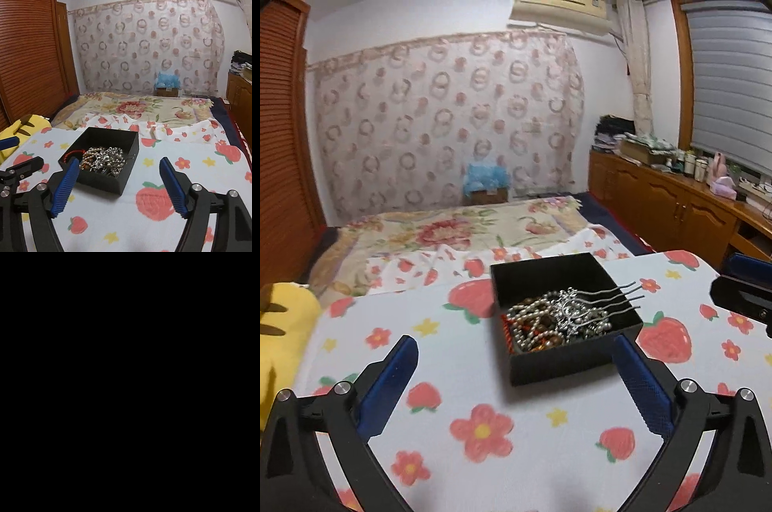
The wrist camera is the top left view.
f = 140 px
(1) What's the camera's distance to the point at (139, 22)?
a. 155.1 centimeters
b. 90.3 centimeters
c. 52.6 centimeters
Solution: a. 155.1 centimeters
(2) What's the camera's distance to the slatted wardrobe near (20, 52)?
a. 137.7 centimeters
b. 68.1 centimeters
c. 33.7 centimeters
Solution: b. 68.1 centimeters
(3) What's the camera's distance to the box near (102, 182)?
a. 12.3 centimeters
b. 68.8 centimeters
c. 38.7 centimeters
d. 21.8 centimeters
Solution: d. 21.8 centimeters
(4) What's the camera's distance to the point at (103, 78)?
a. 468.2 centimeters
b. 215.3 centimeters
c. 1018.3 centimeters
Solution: b. 215.3 centimeters
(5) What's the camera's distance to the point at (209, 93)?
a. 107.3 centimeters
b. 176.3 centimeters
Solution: b. 176.3 centimeters
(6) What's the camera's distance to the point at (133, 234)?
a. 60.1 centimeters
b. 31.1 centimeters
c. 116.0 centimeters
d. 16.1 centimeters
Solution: d. 16.1 centimeters
